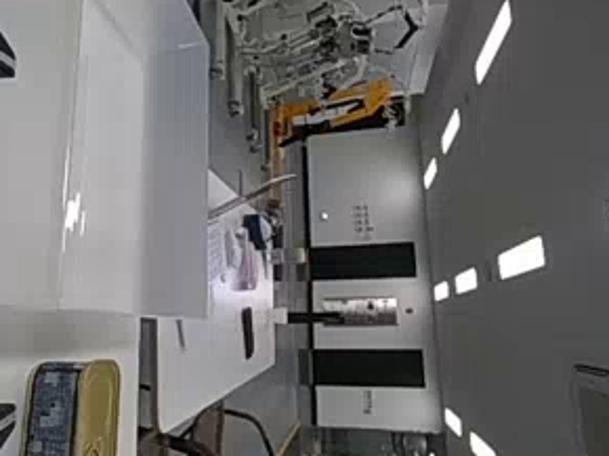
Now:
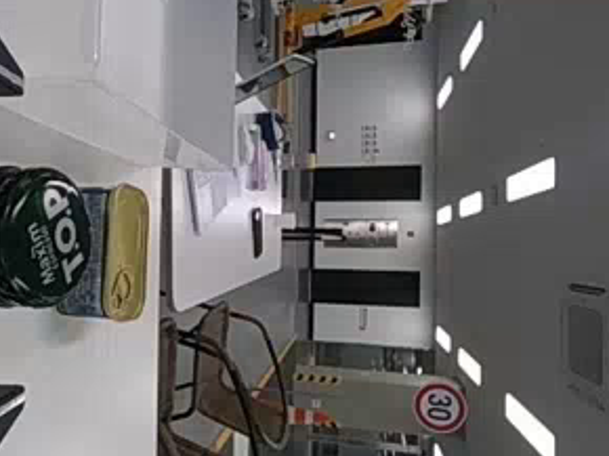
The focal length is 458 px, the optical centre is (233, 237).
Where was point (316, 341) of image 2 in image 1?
[320, 427]
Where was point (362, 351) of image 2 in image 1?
[370, 437]
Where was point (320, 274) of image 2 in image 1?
[320, 355]
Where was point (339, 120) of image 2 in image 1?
[330, 202]
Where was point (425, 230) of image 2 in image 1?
[423, 306]
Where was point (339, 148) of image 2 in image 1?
[332, 227]
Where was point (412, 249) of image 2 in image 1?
[412, 326]
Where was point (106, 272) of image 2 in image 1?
[73, 453]
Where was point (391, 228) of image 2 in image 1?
[389, 305]
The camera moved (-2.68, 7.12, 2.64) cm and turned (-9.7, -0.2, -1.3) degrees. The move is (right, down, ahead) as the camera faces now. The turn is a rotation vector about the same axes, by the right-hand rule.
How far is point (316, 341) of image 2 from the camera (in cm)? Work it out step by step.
In image 1: (320, 427)
Lens distortion: small
Corrected for the turn = (320, 427) rotated by (9.7, 0.2, 1.3) degrees = (314, 343)
Shift in x = 314 - 316 = -2 px, too small to triangulate
Estimated depth ≈ 774.9 cm
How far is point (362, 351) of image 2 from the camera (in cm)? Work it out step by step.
In image 1: (370, 437)
Lens distortion: small
Corrected for the turn = (370, 437) rotated by (9.7, 0.2, 1.3) degrees = (360, 353)
Shift in x = 360 - 362 = -2 px, too small to triangulate
Estimated depth ≈ 776.7 cm
